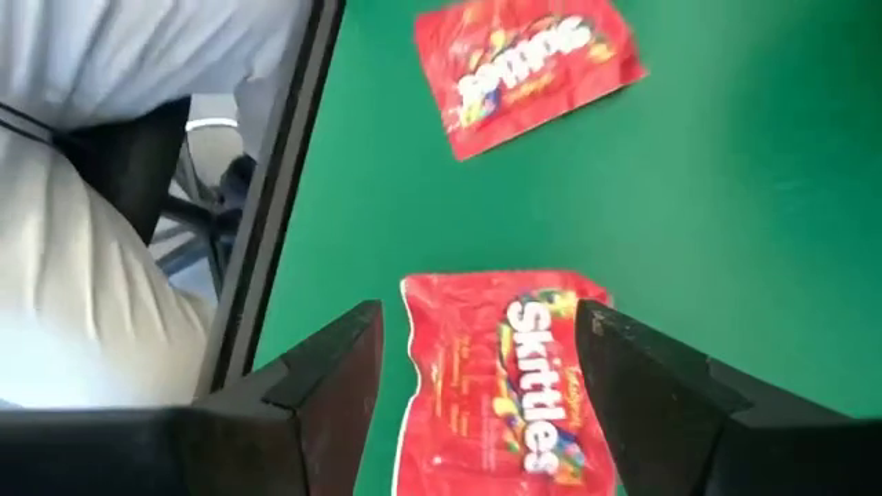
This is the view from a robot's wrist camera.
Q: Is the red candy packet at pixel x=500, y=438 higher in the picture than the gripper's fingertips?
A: No.
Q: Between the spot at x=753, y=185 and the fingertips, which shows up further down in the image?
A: The fingertips.
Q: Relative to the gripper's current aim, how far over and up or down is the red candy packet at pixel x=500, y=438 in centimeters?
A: Right by 1.0 centimetres and down by 6.0 centimetres.
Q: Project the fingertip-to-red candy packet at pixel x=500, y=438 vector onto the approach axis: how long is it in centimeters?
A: 2.5 centimetres.
